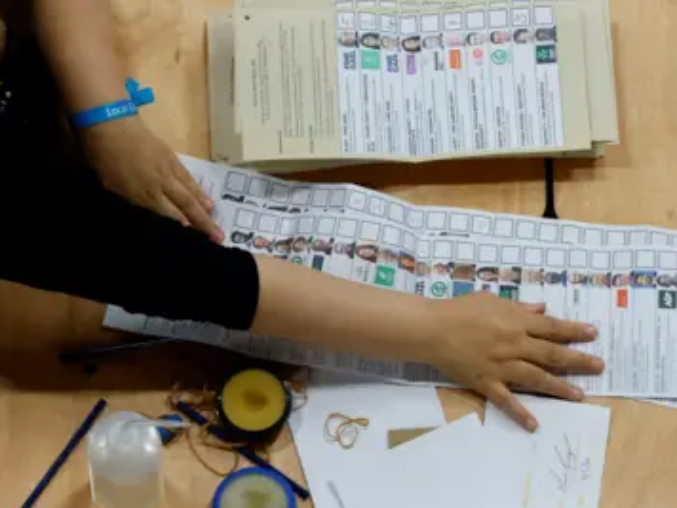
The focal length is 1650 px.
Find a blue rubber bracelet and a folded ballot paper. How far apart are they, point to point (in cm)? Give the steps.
Blue rubber bracelet: at (105, 113), depth ≈ 154.3 cm
Folded ballot paper: at (493, 255), depth ≈ 156.4 cm
Gap in the image plane ≈ 38.7 cm
Depth gap = 156.4 − 154.3 = 2.1 cm
Total distance = √(gap in the image plane² + depth gap²) = √(38.7² + 2.1²) = 38.8 cm
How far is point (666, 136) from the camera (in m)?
1.611
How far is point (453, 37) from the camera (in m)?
1.609
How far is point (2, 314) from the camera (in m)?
1.514
